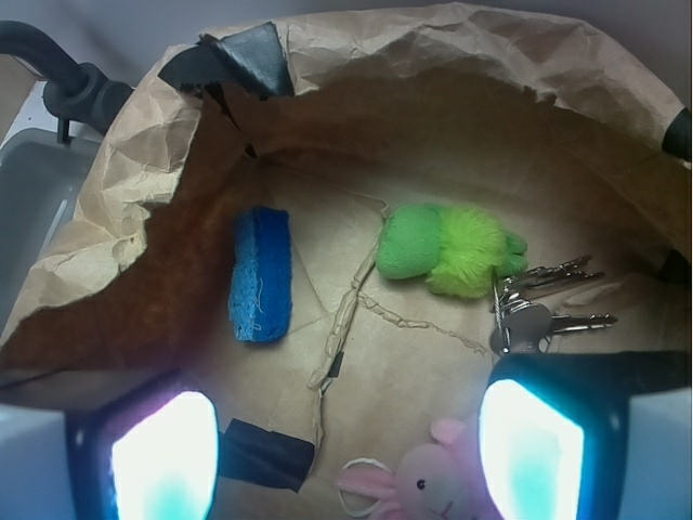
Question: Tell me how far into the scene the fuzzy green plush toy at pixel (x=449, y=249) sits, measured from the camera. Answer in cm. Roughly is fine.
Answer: approx. 16 centimeters

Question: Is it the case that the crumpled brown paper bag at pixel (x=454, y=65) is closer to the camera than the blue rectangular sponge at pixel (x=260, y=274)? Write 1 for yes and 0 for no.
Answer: 1

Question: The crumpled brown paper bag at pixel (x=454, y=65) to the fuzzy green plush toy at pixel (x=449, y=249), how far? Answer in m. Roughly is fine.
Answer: approx. 0.08 meters

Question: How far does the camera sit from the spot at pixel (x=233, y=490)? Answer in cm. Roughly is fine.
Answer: approx. 18 centimeters

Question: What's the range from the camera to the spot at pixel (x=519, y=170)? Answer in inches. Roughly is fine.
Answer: approx. 7 inches

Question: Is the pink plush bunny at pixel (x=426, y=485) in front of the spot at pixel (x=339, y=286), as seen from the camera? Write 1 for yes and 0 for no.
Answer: 1

